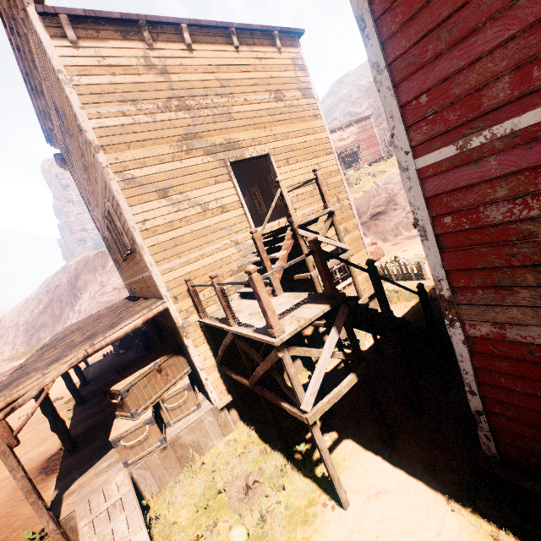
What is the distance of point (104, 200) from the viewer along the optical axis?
8047 millimetres

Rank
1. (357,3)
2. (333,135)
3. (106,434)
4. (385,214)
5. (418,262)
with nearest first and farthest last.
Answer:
1. (357,3)
2. (106,434)
3. (418,262)
4. (385,214)
5. (333,135)

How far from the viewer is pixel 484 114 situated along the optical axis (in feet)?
7.73

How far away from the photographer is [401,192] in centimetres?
2411

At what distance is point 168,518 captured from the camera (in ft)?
19.1

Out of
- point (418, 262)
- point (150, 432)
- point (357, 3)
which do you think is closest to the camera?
point (357, 3)

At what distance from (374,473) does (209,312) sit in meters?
5.15

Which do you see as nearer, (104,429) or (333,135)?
(104,429)

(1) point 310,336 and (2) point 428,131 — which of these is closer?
(2) point 428,131

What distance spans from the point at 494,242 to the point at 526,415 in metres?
2.09

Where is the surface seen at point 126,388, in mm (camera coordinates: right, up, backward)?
(-3474, -2842, -6520)

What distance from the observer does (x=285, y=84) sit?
31.4 feet

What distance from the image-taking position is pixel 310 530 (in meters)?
4.59

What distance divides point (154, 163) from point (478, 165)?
6.96 meters

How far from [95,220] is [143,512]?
42.1ft

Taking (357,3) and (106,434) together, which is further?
(106,434)

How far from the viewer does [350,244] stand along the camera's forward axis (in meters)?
10.8

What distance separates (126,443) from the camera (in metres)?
6.33

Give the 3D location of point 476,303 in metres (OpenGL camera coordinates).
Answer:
(2.29, -0.36, -3.01)

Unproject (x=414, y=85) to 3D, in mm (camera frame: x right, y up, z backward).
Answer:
(1422, 1822, -2668)

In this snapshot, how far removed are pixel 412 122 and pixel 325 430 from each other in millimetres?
6495

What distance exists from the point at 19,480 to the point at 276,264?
21.9ft

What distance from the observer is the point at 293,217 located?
6.86 metres
